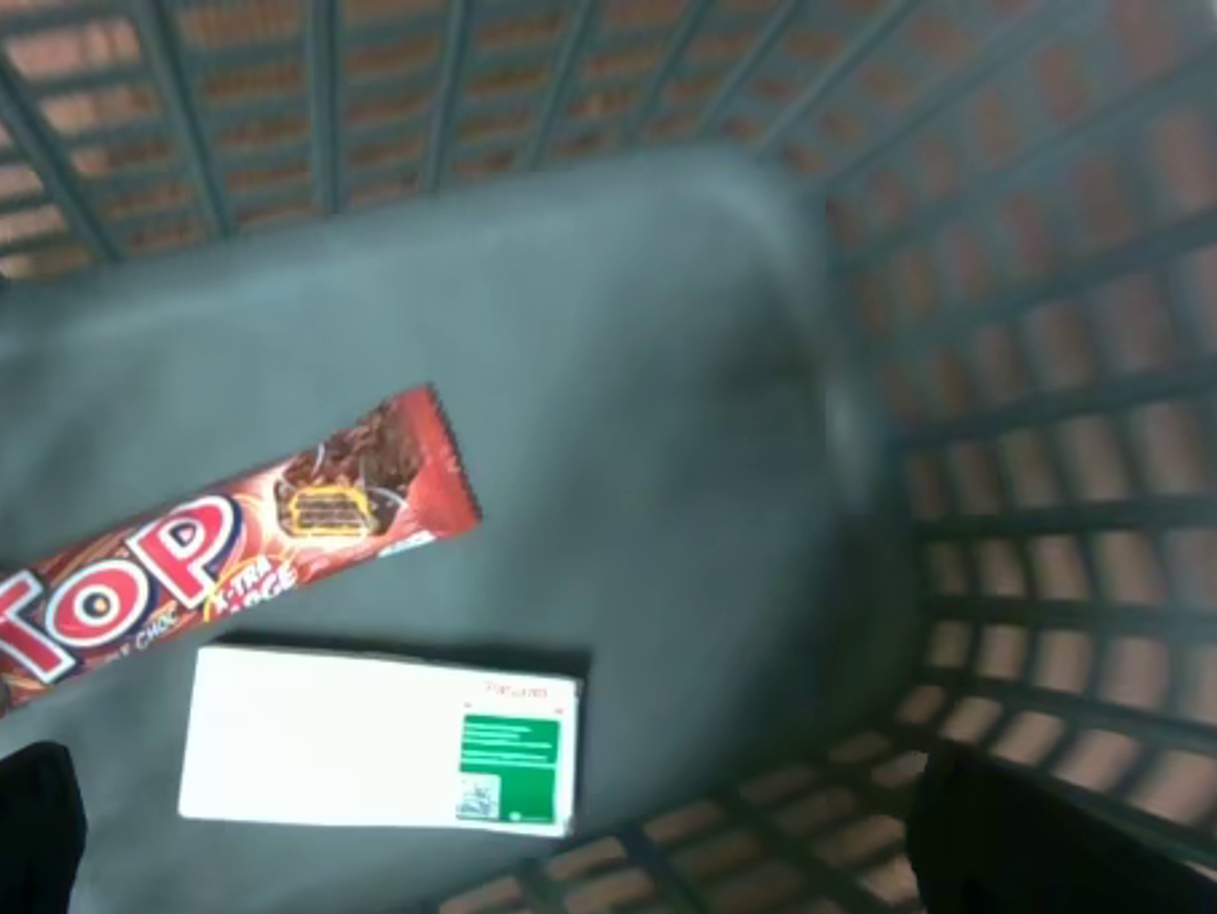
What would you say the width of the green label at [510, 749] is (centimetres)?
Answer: 3.1 centimetres
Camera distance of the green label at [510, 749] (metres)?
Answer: 0.284 metres
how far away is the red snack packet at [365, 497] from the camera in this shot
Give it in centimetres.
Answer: 29.1 centimetres
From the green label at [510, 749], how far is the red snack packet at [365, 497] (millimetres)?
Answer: 95 millimetres
